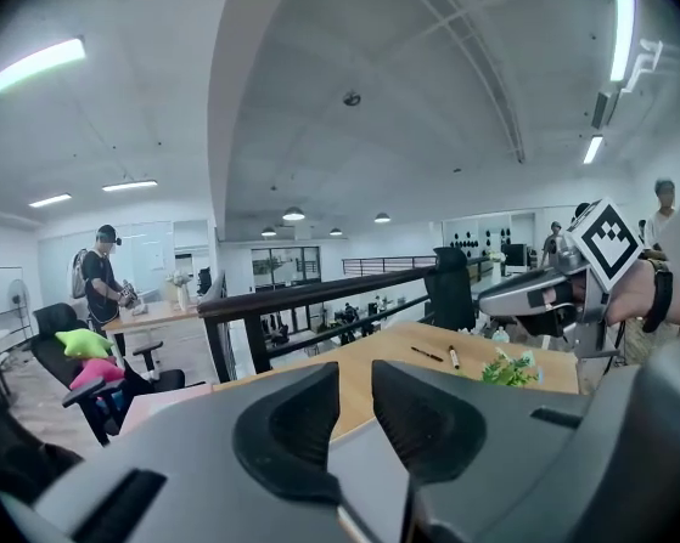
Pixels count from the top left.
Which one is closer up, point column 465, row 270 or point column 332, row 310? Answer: point column 465, row 270
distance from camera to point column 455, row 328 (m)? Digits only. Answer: 1.09
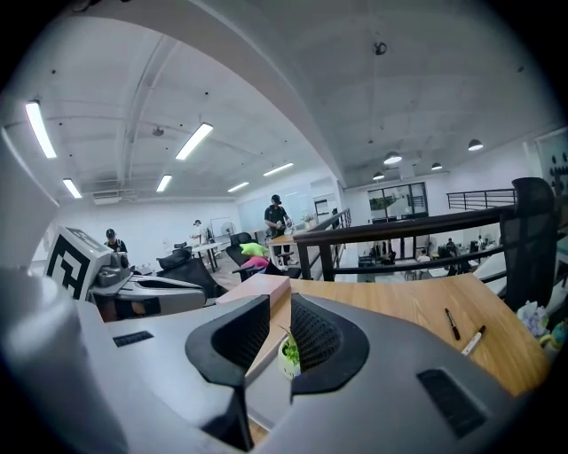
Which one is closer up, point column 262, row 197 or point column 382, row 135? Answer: point column 382, row 135
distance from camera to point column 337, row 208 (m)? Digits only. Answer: 4.62
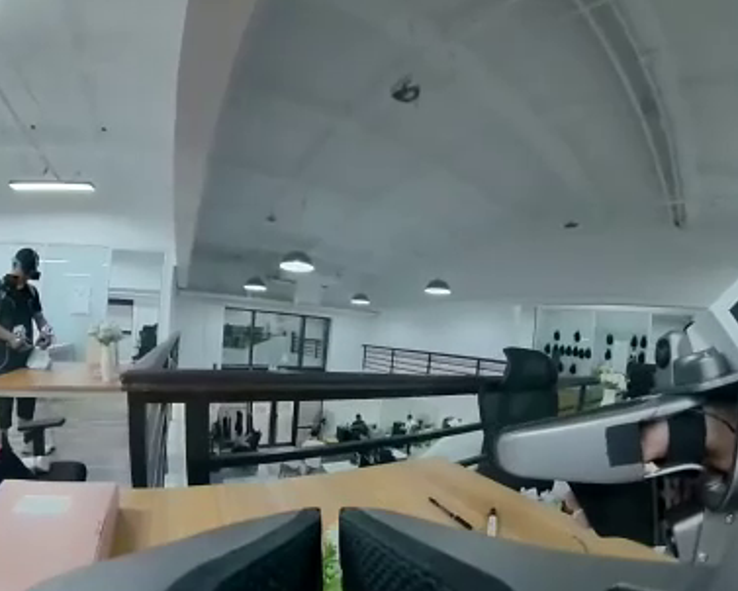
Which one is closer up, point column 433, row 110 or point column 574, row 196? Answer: point column 433, row 110
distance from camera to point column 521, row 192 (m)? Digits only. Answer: 4.36
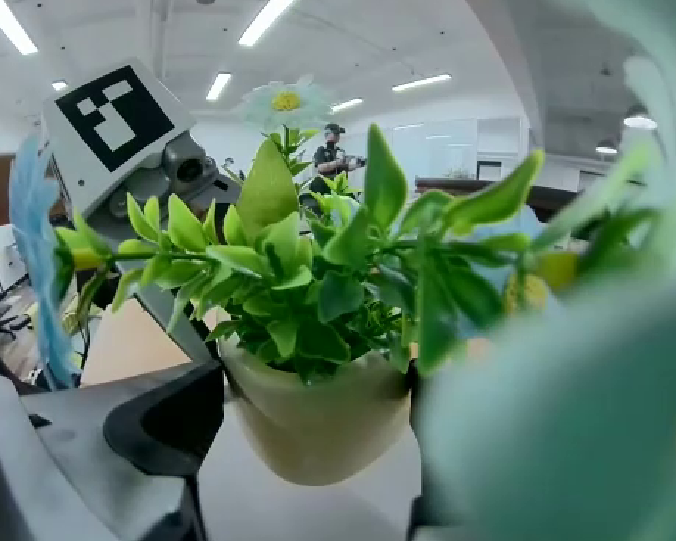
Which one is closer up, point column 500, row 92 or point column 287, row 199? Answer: point column 287, row 199
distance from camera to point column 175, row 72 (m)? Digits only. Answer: 2.80
